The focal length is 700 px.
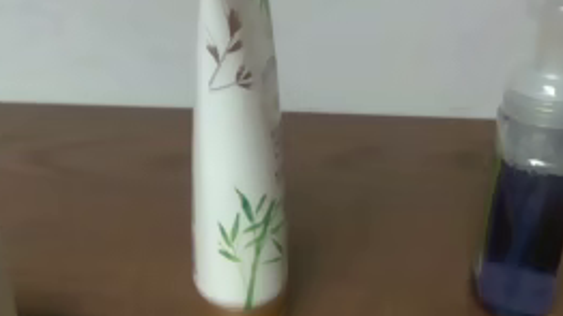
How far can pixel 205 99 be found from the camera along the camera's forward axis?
30.0 cm

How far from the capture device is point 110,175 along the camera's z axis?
0.522 m

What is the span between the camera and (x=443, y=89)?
611 millimetres

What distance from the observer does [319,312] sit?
383 millimetres

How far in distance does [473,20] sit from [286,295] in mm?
307

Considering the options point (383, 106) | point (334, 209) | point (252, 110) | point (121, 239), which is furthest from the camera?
point (383, 106)

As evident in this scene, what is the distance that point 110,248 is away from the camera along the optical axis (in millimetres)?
436

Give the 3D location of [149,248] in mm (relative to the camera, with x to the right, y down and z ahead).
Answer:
(-84, 57, 437)

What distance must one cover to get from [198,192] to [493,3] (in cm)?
35.5

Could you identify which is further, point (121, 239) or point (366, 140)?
point (366, 140)

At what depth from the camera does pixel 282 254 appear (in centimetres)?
34.2

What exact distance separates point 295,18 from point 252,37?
309 mm

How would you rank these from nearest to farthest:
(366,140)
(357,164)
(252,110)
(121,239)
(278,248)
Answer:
(252,110) → (278,248) → (121,239) → (357,164) → (366,140)

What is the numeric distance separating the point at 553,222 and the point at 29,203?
340 mm

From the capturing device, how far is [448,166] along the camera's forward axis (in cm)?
53.9

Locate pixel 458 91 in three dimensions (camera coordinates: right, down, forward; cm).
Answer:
(15.0, -5.6, 61.1)

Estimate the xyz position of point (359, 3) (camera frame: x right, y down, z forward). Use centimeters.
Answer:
(6.3, -12.6, 58.4)

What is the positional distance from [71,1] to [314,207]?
11.39 inches

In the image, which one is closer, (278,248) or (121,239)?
(278,248)

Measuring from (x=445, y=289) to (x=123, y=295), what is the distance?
185 millimetres

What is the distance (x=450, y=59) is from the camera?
59.9 cm

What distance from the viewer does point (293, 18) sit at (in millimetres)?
594

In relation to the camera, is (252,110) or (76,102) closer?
(252,110)
